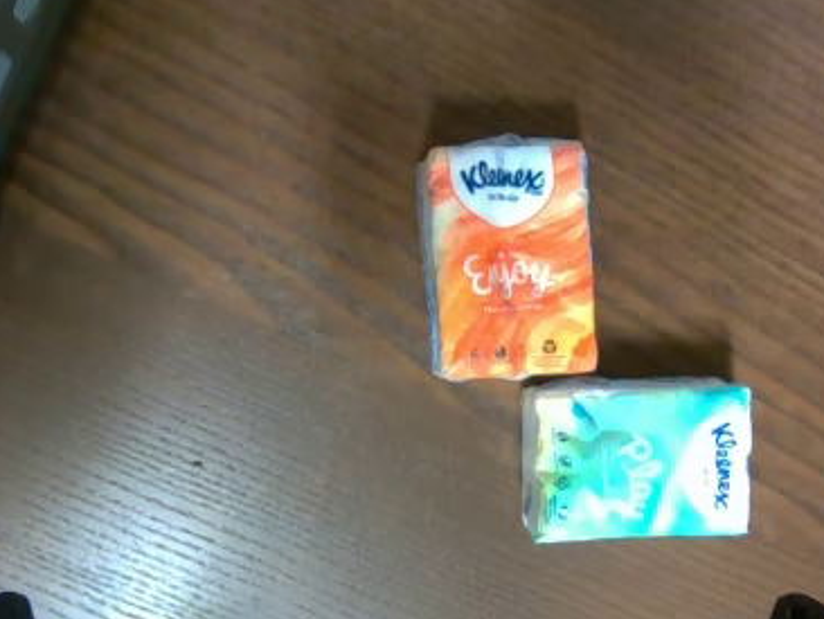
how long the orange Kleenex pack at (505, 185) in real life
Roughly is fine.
8 cm
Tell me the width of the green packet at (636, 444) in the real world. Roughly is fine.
5 cm
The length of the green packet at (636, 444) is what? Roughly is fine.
7 cm
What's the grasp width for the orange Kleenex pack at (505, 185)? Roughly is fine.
5 cm
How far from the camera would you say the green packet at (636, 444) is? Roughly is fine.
24 cm
